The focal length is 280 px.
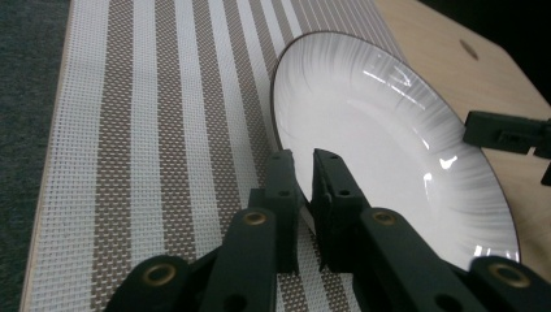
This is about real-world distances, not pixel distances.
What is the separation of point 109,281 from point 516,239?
22.0 cm

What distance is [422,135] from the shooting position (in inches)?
8.81

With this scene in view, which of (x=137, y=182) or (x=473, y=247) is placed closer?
(x=137, y=182)

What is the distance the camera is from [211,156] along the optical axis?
0.134 metres

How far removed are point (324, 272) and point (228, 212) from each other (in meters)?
0.054

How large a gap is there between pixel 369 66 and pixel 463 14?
57.24 inches

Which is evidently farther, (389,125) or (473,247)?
(389,125)

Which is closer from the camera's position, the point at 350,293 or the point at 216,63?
the point at 350,293

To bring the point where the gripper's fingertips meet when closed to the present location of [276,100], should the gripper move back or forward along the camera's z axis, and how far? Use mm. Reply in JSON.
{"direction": "forward", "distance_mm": 22}

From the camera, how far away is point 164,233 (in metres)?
0.108

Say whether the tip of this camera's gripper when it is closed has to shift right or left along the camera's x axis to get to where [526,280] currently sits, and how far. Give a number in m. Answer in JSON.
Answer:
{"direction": "right", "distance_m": 0.037}

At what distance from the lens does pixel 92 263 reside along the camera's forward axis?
93mm

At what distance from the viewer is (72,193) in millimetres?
99

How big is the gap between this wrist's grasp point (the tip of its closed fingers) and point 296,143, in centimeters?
5.0

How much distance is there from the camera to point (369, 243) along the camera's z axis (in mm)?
64

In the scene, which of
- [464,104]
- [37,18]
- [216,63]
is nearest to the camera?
[216,63]

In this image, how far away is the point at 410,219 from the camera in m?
0.177

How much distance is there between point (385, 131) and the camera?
0.212 metres

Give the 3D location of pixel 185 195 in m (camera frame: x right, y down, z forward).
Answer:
(-0.038, 0.017, 0.119)

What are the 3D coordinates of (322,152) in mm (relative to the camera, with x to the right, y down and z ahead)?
(17, -1, 100)

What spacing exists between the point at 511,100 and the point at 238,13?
0.489 m

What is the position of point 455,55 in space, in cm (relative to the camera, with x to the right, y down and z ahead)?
(27.7, -15.3, 42.7)

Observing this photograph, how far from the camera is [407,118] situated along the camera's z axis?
0.225 meters

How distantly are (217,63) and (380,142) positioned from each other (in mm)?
125

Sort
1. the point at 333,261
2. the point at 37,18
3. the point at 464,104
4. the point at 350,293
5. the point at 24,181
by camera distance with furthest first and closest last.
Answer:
the point at 37,18 > the point at 24,181 > the point at 464,104 > the point at 350,293 > the point at 333,261

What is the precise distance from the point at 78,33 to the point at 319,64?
0.450 ft

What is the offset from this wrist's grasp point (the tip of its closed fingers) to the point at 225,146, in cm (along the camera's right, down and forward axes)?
(-3.5, -1.1, 2.9)
